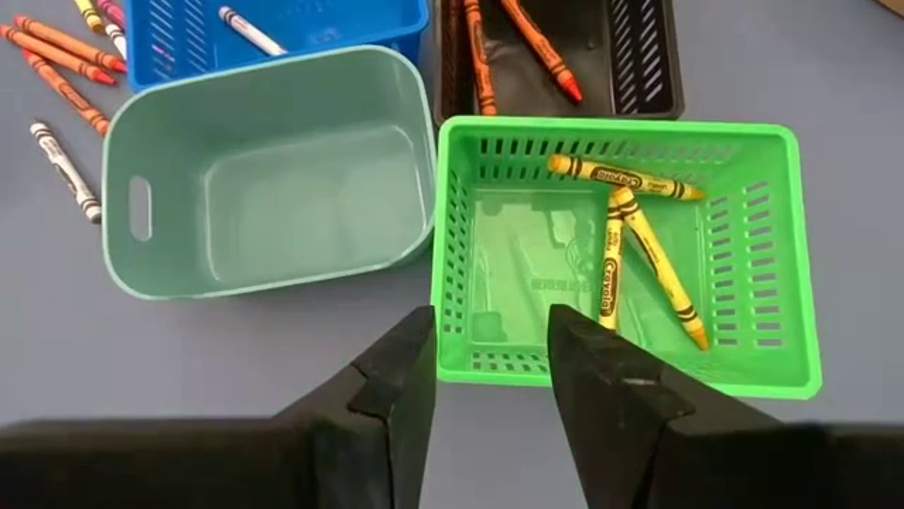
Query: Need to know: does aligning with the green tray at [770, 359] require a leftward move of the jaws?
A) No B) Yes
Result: A) No
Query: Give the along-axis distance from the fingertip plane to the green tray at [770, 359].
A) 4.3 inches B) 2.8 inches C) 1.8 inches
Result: B) 2.8 inches
